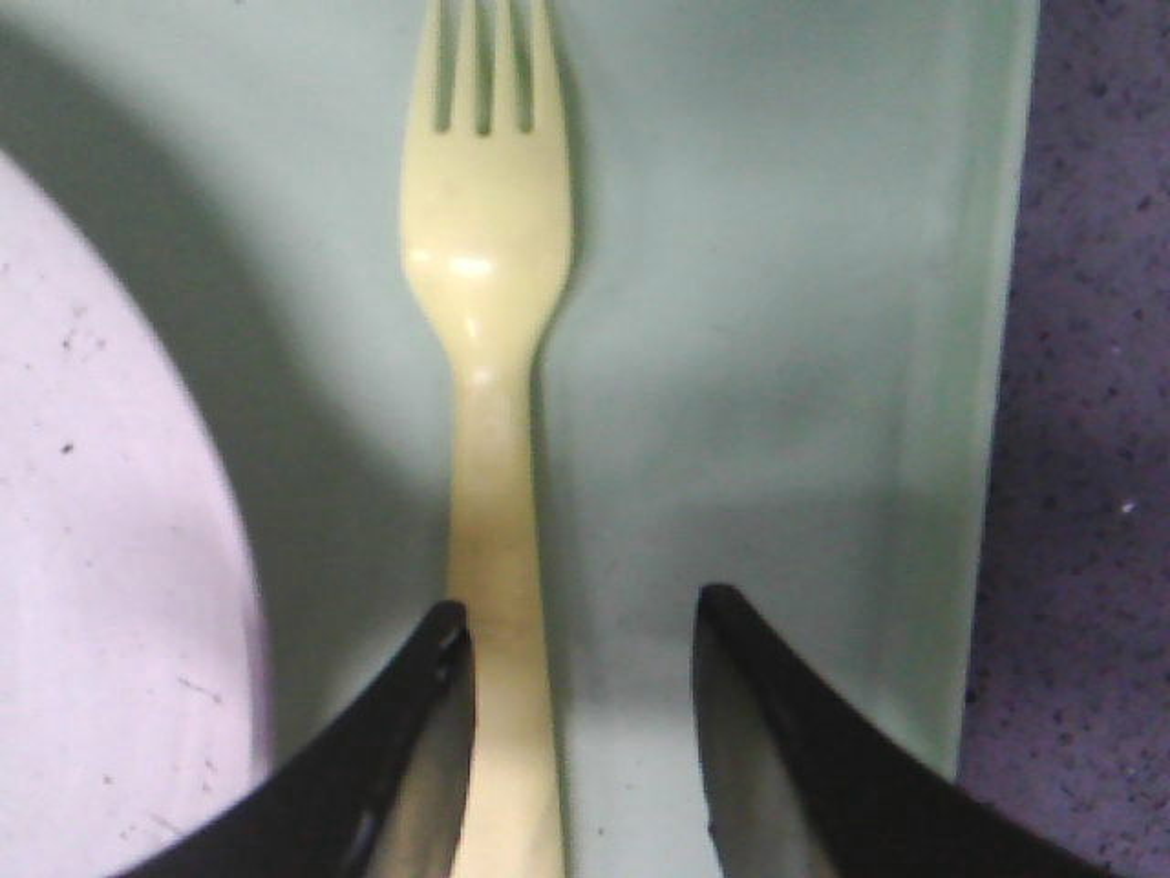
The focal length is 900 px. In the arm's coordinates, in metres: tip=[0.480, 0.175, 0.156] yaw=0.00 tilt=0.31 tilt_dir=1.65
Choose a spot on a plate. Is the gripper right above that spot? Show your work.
Plate: pixel (765, 394)
Spot straight below the gripper: (605, 600)
Offset right in the picture ≈ 0.027 m
Offset up in the picture ≈ 0.034 m
Picture right, in the arm's axes = (cos(yaw), sin(yaw)) = (cos(0.00), sin(0.00)) = (1.000, 0.000)
Picture up, in the arm's axes = (-sin(yaw), cos(yaw)) = (0.000, 1.000)
Move = offset right · picture right + offset up · picture up = 0.027 · (1.000, 0.000) + 0.034 · (0.000, 1.000) = (0.027, 0.034) m
Goal = tip + move = (0.480, 0.175) + (0.027, 0.034) = (0.507, 0.209) m
Length of the move = √(0.027² + 0.034²) = 0.043 m
Lined up (within 0.02 m)? 0.043 ≥ 0.02, so no
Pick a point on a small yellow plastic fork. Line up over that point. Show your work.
Small yellow plastic fork: pixel (485, 191)
Spot straight below the gripper: (605, 600)
Offset right in the picture ≈ -0.016 m
Offset up in the picture ≈ 0.066 m
Picture right, in the arm's axes = (cos(yaw), sin(yaw)) = (cos(0.00), sin(0.00)) = (1.000, 0.000)
Picture up, in the arm's axes = (-sin(yaw), cos(yaw)) = (0.000, 1.000)
Move = offset right · picture right + offset up · picture up = -0.016 · (1.000, 0.000) + 0.066 · (0.000, 1.000) = (-0.016, 0.066) m
Goal = tip + move = (0.480, 0.175) + (-0.016, 0.066) = (0.464, 0.241) m
Length of the move = √((-0.016)² + 0.066²) = 0.068 m
Lined up to begin with (within 0.02 m)? 0.068 ≥ 0.02, so no
